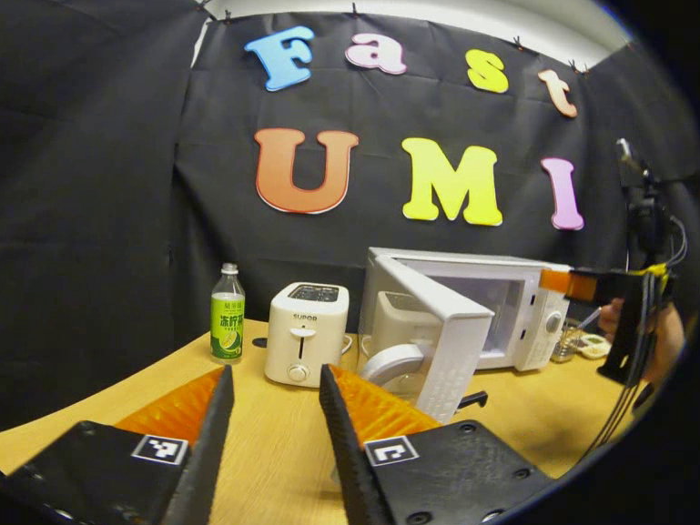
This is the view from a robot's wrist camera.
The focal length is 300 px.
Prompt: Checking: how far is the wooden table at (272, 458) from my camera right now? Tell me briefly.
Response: Along the camera's viewing axis, the wooden table at (272, 458) is 25.1 cm out.

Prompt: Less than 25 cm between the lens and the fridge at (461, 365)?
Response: I don't see a fridge.

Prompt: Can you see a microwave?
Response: Yes.

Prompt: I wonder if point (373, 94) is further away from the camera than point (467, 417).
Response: Yes.

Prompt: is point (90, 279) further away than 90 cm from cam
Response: No.

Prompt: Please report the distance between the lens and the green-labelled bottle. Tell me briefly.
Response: The green-labelled bottle has a depth from the camera of 44.3 cm.

